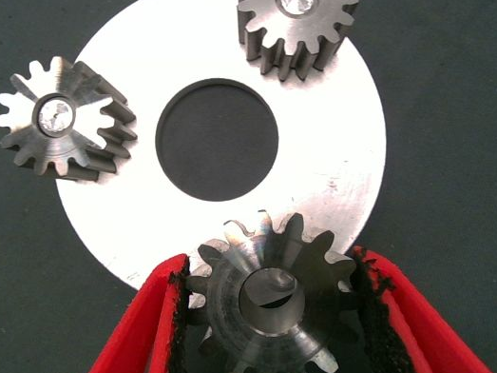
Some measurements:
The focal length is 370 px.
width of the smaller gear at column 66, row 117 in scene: 4.1 cm
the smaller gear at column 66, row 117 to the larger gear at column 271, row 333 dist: 10.0 cm
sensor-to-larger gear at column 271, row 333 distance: 8.3 cm
